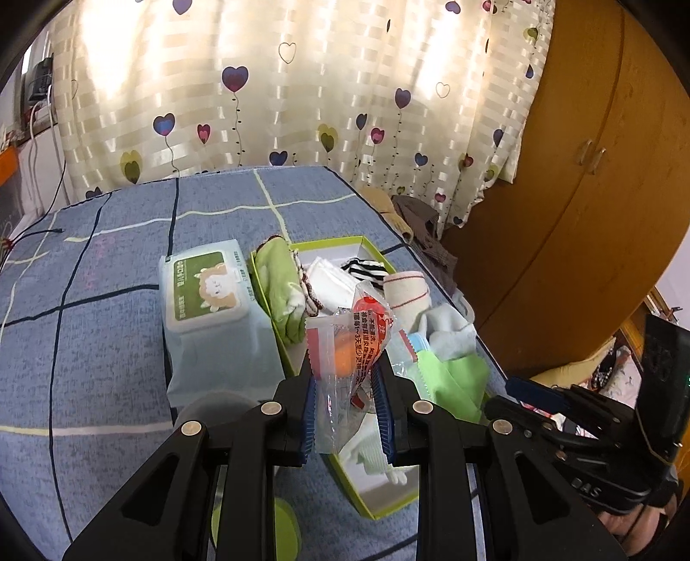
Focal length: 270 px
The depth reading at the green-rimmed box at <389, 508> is 140 mm.
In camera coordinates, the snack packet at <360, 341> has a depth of 103 mm.
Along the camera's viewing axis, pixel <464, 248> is 1008 mm out.
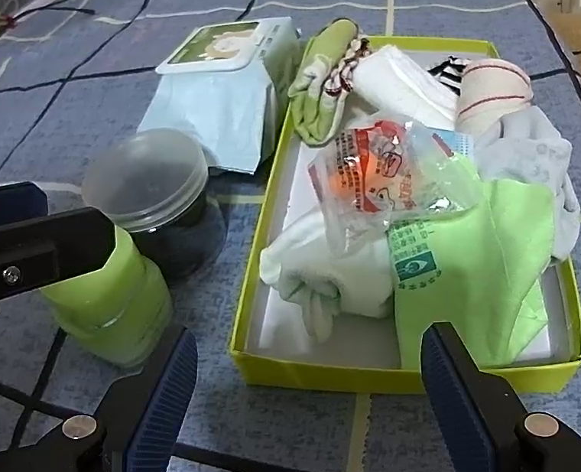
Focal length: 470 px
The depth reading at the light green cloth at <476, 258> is 199 mm.
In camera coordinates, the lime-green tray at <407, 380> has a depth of 189 mm.
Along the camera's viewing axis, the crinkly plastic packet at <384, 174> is 209 mm out.
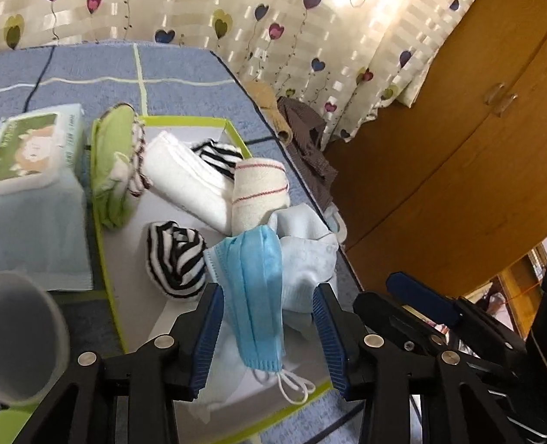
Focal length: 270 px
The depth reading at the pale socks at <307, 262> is 173 mm.
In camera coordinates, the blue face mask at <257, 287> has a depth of 143 mm.
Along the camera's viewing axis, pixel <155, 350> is 70 mm out.
